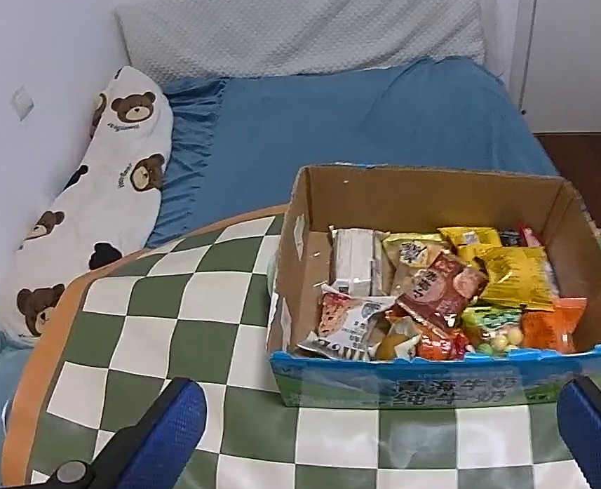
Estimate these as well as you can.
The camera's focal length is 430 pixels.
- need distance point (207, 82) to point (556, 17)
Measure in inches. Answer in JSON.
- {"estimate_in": 61.7}
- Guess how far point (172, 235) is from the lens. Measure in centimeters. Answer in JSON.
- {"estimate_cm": 117.5}
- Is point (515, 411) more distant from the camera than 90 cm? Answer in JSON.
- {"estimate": false}
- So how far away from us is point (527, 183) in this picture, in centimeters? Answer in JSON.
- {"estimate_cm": 47.5}
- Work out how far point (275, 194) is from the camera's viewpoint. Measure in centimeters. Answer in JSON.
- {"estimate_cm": 120.8}
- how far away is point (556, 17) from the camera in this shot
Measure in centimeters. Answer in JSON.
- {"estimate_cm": 149.1}
